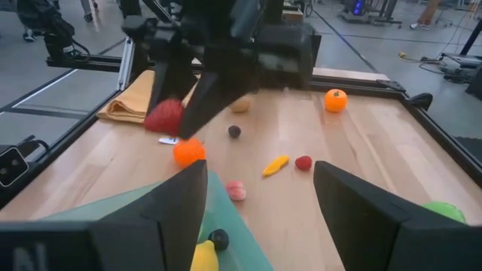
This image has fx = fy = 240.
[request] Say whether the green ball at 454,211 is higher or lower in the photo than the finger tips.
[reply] lower
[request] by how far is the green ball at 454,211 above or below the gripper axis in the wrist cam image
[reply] down by 14.6 cm
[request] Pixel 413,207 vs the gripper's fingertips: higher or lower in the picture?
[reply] lower
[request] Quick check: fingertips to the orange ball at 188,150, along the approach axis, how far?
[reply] roughly 25.9 cm
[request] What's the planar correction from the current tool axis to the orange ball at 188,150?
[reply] left by 9.4 cm and down by 10.8 cm
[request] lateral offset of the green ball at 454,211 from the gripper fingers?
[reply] right by 26.4 cm
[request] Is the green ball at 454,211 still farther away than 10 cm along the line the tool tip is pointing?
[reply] yes
